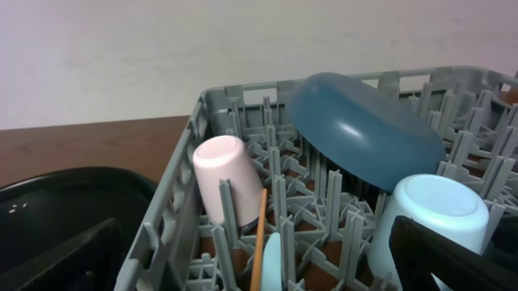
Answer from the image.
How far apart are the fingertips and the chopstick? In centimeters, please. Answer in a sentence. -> It measures 16.6cm.
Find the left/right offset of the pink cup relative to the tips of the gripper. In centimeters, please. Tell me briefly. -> Probably 3.5cm left.
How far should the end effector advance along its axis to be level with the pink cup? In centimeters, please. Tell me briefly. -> Around 15.8cm forward.
